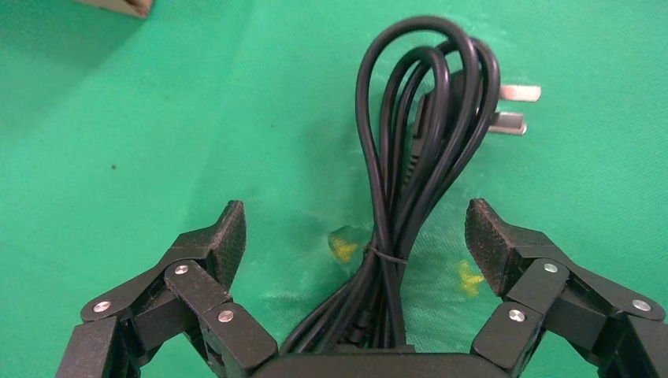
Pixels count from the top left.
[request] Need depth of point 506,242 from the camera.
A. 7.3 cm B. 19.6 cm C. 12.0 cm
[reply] C
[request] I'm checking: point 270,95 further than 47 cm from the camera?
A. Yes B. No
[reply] B
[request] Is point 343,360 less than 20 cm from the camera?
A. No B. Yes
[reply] B
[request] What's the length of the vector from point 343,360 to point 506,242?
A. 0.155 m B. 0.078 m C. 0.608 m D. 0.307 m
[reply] B
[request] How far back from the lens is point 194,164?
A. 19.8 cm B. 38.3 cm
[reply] A
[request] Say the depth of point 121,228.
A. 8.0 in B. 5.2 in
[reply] A
